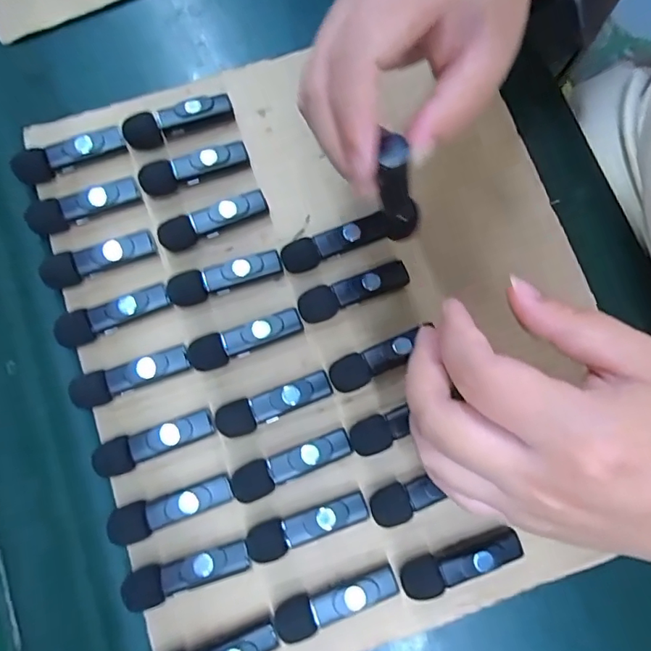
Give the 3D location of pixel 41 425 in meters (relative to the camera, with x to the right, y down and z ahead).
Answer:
(-0.158, 0.056, 0.276)

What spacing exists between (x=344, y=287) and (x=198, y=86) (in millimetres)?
165

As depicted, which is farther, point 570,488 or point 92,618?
point 92,618

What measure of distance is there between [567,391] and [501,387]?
2.0 cm

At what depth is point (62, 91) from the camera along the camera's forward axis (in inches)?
12.42

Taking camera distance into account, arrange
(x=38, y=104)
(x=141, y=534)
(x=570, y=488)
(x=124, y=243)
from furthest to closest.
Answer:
(x=38, y=104), (x=124, y=243), (x=141, y=534), (x=570, y=488)

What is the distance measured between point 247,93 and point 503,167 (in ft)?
0.547

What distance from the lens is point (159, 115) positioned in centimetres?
29.8

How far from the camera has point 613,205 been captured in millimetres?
291

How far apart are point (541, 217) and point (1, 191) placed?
329 mm

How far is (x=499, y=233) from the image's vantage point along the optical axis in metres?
0.294

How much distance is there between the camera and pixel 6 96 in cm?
31.4

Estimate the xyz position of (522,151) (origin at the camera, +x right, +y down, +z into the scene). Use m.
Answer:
(0.113, -0.100, 0.284)

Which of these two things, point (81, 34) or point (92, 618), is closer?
point (92, 618)

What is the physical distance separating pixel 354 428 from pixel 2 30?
33.9 cm

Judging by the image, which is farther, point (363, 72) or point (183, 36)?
point (183, 36)

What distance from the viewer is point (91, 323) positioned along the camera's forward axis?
275mm

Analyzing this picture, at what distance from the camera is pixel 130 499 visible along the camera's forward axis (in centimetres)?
26.3

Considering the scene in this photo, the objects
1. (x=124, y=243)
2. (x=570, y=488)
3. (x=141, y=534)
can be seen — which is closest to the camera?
(x=570, y=488)

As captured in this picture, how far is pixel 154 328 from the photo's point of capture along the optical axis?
0.289 m

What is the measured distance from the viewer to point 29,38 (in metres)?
0.325

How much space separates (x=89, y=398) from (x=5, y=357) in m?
0.064

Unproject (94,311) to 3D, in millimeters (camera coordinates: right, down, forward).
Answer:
(-129, -8, 277)
